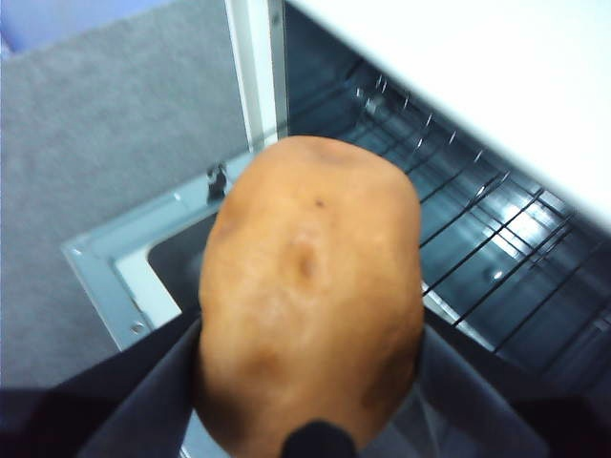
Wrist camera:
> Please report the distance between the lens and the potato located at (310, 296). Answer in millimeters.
87 mm
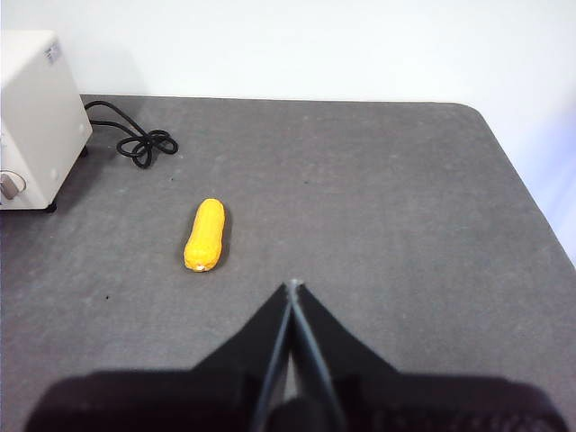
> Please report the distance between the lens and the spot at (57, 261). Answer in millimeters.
539 mm
